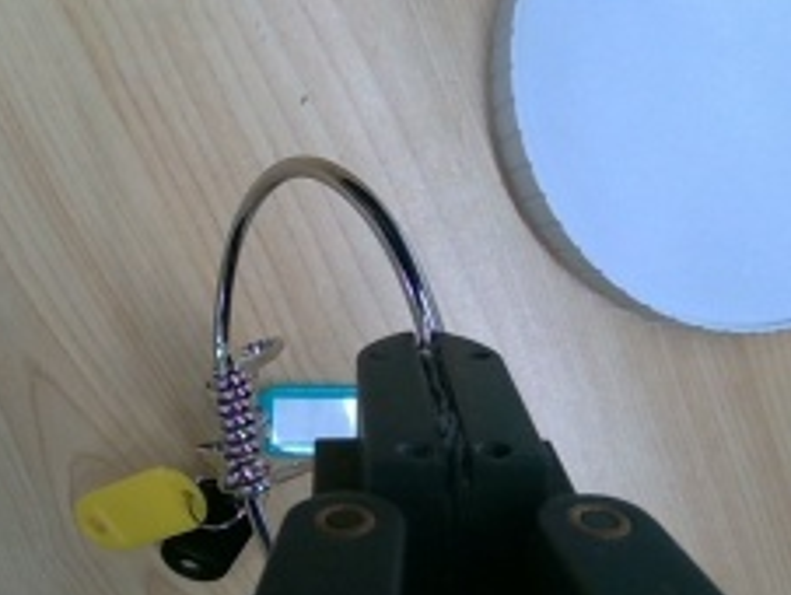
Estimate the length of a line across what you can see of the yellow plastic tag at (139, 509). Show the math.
Real size ≈ 2.2 cm
Edges: (127, 476), (153, 544)
Apparent size = √((153 - 127)² + (544 - 476)²) = 73 px
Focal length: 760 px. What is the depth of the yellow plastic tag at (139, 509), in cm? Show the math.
Distance = focal length · real size / apparent size = 760 · 2.2 / 73 = 22.9 cm
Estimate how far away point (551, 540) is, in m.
0.071
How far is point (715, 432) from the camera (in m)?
0.265
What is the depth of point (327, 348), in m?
0.239
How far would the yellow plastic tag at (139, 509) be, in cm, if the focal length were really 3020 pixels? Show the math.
Distance = focal length · real size / apparent size = 3020 · 2.2 / 73 = 91.0 cm
